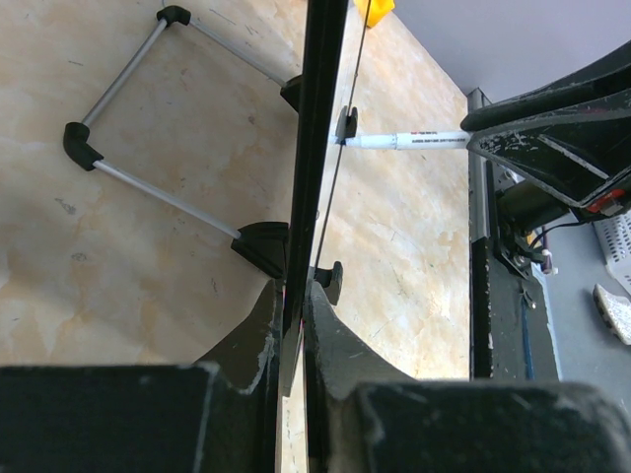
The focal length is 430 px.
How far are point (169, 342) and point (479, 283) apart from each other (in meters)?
0.34

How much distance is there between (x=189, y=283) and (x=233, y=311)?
0.03 m

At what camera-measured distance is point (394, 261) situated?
0.36 m

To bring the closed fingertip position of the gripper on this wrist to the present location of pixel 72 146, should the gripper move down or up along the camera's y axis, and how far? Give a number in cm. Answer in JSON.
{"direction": "up", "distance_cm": 6.4}

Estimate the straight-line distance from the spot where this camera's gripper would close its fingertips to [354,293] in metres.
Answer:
0.16

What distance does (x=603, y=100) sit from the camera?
225mm

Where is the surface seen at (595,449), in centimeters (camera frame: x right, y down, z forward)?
(2.1, 1.6, 3.3)

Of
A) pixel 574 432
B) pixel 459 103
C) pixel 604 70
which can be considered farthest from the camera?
pixel 459 103

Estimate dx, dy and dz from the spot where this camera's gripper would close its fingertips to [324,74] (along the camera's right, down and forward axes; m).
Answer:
(0.009, -0.047, -0.077)

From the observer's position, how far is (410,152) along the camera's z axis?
0.48 metres

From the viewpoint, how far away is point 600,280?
75.5 cm

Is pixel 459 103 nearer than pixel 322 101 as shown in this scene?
No

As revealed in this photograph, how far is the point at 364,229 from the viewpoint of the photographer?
0.35 metres

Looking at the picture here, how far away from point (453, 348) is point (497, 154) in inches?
7.06

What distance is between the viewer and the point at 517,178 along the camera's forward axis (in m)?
0.62

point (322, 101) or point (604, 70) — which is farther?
point (604, 70)

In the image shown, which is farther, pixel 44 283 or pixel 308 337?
pixel 44 283

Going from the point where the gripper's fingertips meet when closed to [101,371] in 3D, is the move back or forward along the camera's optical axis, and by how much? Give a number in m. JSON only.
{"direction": "back", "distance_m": 0.115}

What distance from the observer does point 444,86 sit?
0.67 meters

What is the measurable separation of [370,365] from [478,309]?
379 mm

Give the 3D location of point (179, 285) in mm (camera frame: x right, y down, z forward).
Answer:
(-70, 25, 217)

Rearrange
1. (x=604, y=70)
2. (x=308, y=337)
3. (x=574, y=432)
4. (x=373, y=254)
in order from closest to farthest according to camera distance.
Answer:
(x=574, y=432)
(x=308, y=337)
(x=604, y=70)
(x=373, y=254)

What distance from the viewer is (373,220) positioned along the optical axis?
0.36m

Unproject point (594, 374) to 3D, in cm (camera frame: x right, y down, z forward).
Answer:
(34.4, 17.1, 53.9)

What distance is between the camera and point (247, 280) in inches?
9.75

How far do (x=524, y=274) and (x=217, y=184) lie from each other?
398mm

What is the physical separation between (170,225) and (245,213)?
2.13 inches
